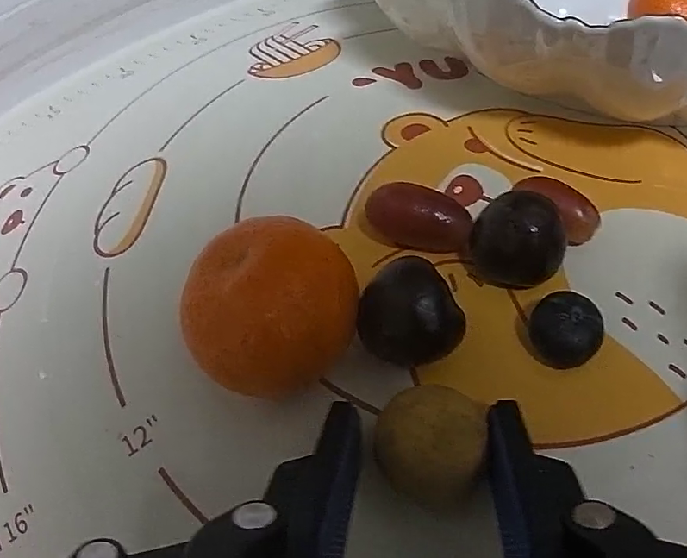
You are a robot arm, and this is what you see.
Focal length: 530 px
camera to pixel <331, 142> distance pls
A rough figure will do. 21 centimeters
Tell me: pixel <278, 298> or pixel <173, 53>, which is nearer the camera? pixel <278, 298>
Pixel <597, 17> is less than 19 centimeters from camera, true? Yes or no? no
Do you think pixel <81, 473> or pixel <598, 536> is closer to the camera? pixel <598, 536>
